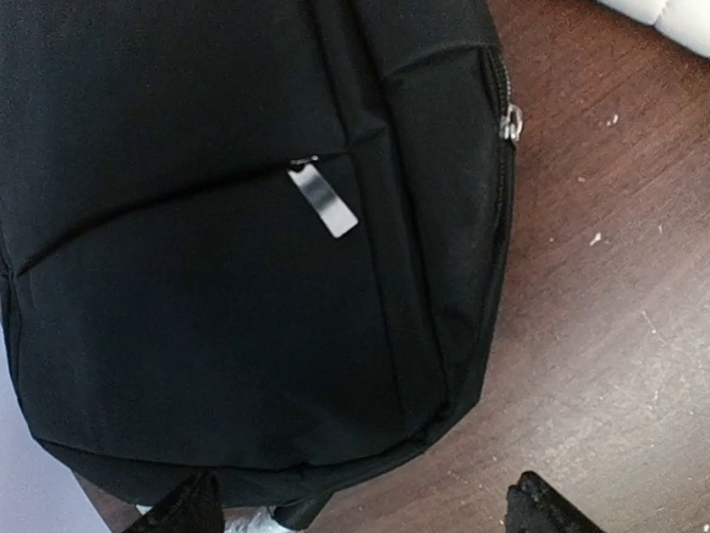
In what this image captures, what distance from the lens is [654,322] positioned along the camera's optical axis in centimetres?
13.3

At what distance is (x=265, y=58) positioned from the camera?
12.2 cm

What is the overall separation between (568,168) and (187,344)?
0.522ft

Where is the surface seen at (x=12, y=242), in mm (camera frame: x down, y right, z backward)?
(-16, -192, -176)

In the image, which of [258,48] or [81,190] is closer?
[258,48]

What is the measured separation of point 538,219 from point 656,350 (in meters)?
0.07

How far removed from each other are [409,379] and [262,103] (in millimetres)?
99

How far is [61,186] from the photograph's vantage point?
0.15 metres

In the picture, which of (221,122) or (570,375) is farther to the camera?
(570,375)

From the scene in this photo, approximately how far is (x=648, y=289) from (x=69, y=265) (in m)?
0.25

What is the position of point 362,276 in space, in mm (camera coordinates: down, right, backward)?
(3, 2, -122)

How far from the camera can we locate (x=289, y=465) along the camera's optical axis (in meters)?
0.14

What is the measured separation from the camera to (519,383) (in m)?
0.16

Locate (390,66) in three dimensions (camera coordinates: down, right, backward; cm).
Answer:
(-6.0, 1.0, -11.3)

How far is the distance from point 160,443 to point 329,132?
0.465 feet

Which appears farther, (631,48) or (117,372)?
(117,372)

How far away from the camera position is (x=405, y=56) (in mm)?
112

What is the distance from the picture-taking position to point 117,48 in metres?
0.13

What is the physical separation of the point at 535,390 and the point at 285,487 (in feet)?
0.35

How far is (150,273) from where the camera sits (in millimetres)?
143

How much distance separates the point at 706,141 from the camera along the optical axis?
0.12 metres
